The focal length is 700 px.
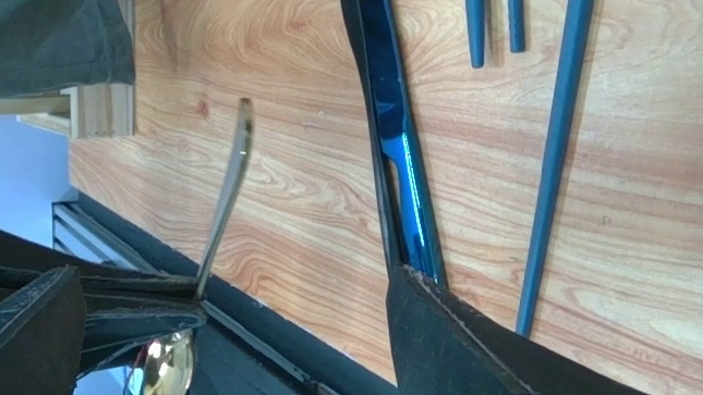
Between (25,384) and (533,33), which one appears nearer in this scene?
(25,384)

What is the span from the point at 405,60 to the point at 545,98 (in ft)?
0.249

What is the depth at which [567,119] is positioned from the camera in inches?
10.26

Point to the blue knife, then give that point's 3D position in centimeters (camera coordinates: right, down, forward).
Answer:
(390, 119), at (1.7, -3.6, 32.8)

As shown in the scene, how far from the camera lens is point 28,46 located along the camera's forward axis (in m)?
0.451

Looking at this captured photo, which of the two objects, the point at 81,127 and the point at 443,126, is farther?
the point at 81,127

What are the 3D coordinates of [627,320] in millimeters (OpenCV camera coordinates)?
(90, 41, 252)

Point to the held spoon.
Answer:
[166,372]

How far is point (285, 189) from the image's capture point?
413 millimetres

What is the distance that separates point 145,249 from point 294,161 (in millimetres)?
286

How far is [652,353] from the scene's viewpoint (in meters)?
0.246

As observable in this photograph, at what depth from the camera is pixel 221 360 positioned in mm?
493

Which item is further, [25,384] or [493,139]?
[493,139]

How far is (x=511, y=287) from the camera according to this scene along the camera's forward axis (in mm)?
288

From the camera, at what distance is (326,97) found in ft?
1.230

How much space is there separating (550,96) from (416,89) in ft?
0.226

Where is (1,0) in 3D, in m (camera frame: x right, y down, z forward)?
(-0.237, -0.135, 0.445)

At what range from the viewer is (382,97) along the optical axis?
333 millimetres

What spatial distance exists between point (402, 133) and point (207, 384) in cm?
28.1
